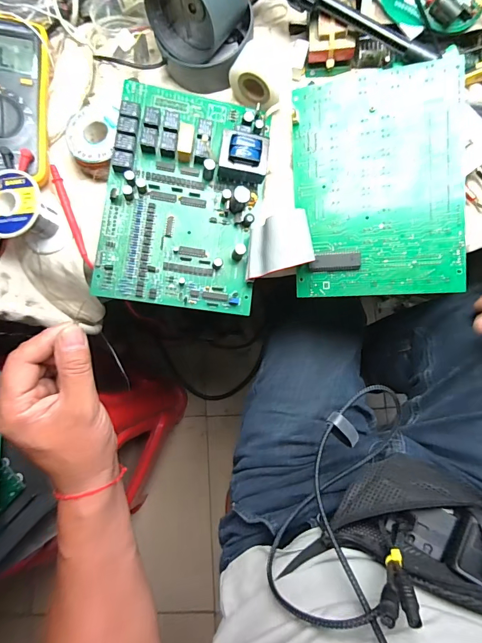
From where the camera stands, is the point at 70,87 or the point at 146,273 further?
the point at 70,87

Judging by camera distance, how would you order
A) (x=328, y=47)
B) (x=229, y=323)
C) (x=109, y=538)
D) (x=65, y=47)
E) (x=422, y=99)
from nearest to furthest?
(x=109, y=538), (x=422, y=99), (x=328, y=47), (x=65, y=47), (x=229, y=323)

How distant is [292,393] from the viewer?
0.464 m

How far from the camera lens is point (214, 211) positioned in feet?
1.246

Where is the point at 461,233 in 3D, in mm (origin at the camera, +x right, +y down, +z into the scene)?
(208, -83, 339)

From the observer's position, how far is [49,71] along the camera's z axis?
15.72 inches

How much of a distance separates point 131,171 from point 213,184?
83mm

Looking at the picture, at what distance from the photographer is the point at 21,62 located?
1.254 ft

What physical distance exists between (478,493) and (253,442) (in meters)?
0.251

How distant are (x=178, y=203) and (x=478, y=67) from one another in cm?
33.5

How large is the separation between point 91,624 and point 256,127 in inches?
18.63

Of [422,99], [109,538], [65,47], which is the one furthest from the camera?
[65,47]

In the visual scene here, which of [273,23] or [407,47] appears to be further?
[273,23]

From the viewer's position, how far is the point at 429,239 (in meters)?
0.348

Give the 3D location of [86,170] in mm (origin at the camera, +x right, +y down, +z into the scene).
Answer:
(-168, -165, 391)

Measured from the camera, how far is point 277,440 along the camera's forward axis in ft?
1.456

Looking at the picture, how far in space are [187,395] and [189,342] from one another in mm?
153

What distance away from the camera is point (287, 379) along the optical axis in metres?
0.477

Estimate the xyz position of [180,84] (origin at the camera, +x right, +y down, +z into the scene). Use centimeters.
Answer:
(-7.0, -27.4, 41.3)

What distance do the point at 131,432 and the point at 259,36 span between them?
0.749m

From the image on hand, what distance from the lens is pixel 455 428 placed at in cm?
43.5

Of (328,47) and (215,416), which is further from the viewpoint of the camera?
(215,416)

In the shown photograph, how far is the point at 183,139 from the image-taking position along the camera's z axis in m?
0.362
